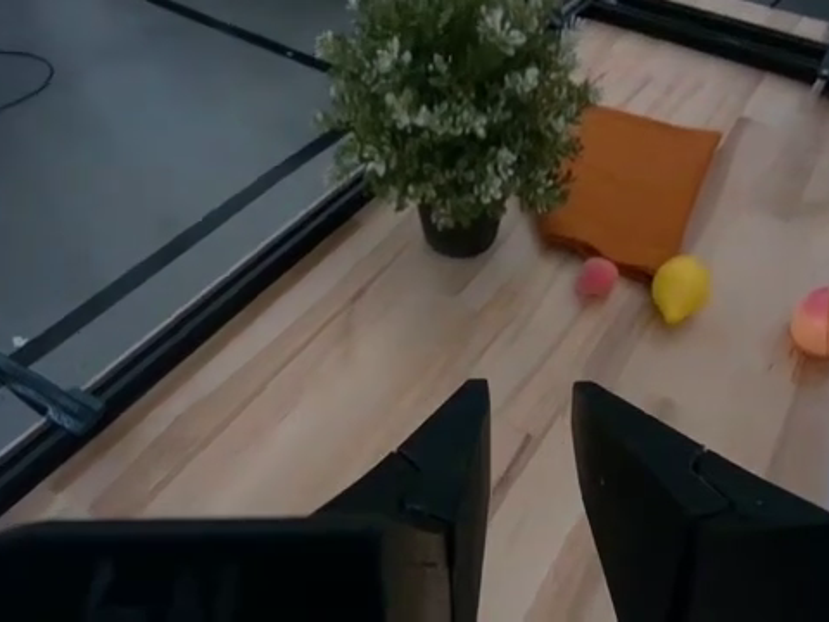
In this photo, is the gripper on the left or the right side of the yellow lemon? Left
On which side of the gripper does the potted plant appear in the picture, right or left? Left
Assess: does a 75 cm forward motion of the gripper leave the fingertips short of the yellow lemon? No
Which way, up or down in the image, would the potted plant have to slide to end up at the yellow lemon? Down
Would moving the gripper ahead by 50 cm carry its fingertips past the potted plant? Yes
